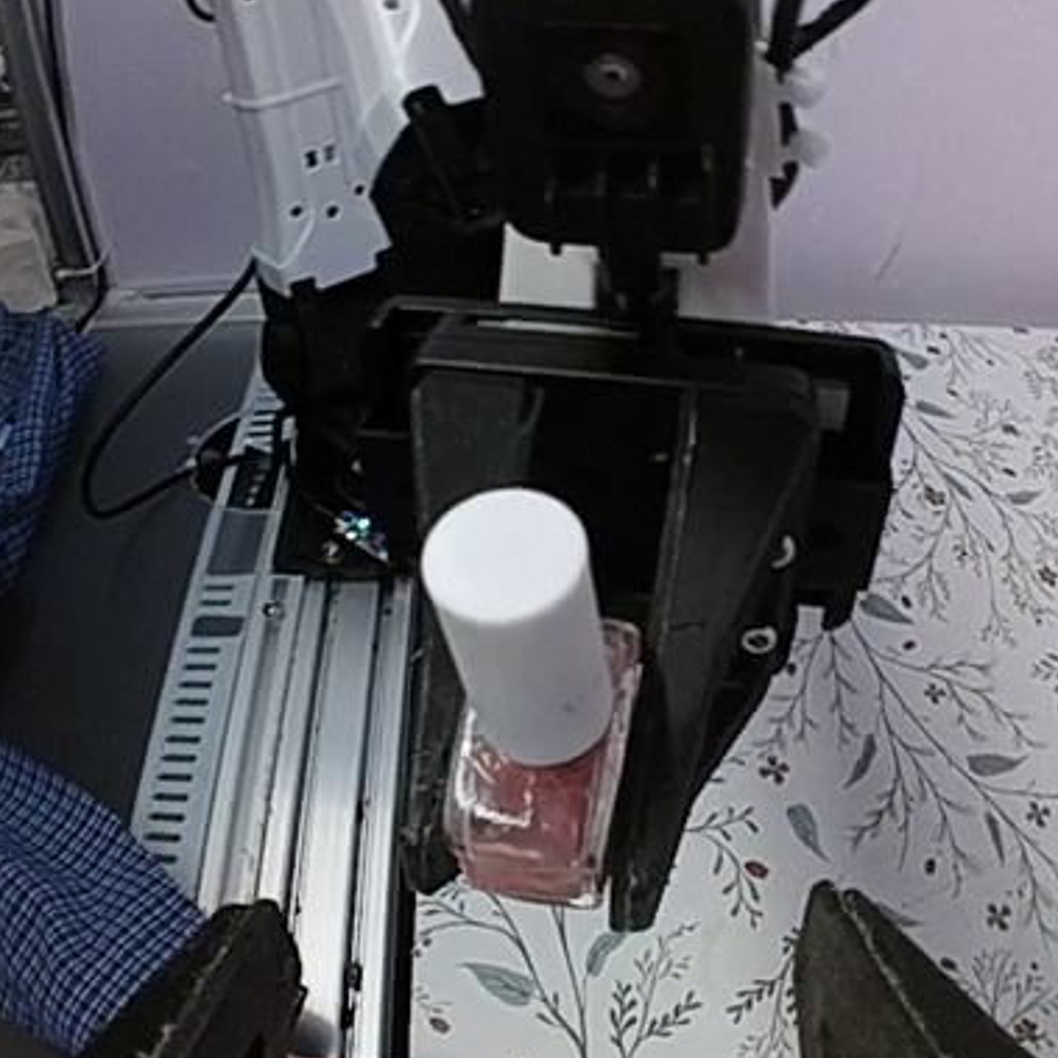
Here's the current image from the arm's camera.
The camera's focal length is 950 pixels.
Operator: Could you work out the distance between the bottle at (x=551, y=674) and the white cap at (x=506, y=562)?
Robot: 1.3 cm.
Operator: What's the white cap at (x=506, y=562)'s width?
Robot: 1.5 cm.
